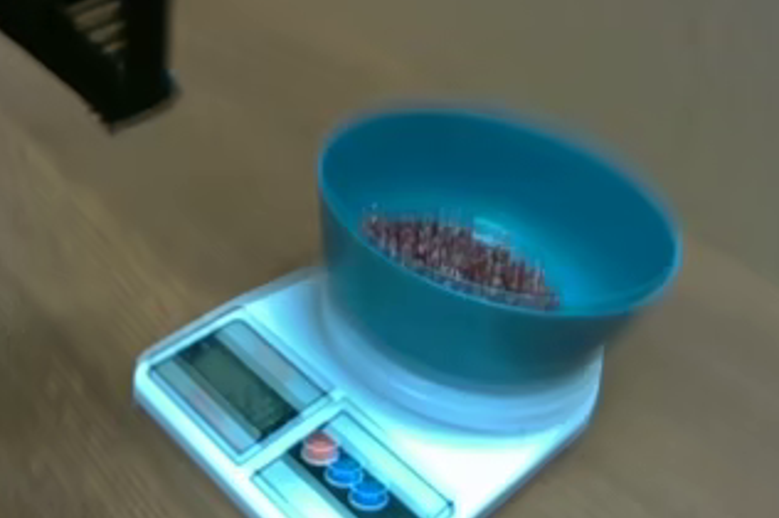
quick one: in the image, would the bowl at (427, 159) go down or up to get to the scale at (366, 455)?
down
Looking at the gripper camera image, is the bowl at (427, 159) wider than 23cm?
no
